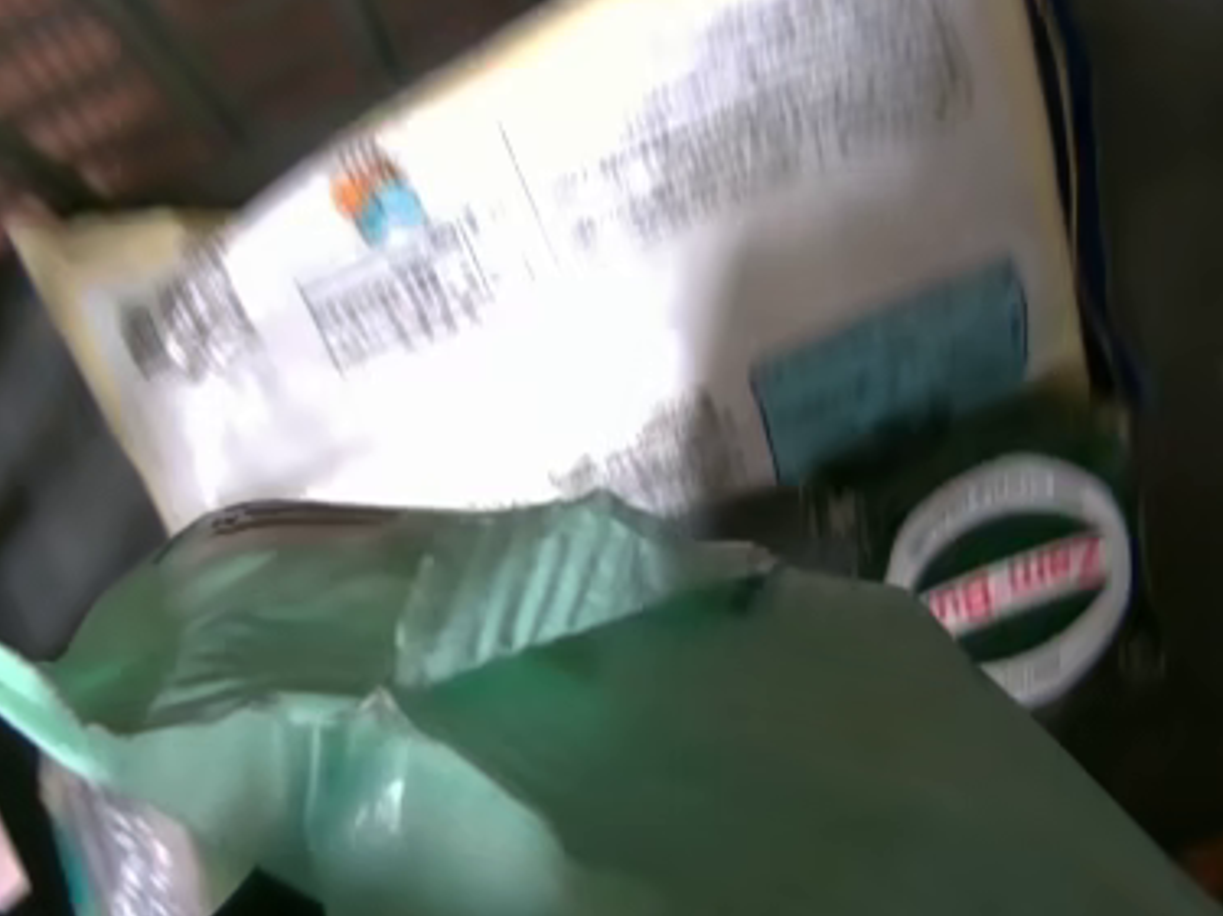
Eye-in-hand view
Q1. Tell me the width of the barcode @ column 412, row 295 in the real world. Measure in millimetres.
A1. about 19 millimetres

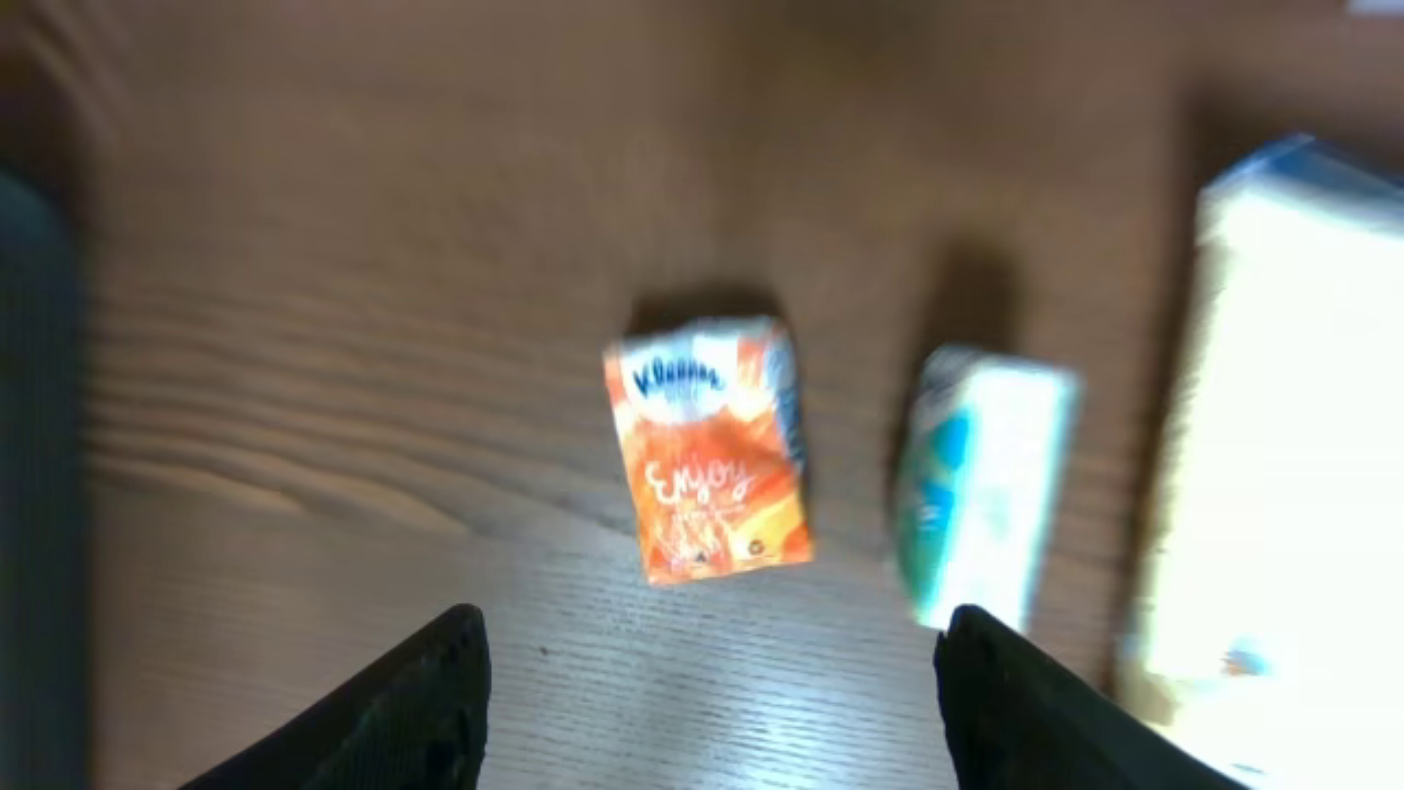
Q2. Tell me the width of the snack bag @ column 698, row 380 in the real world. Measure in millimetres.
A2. about 51 millimetres

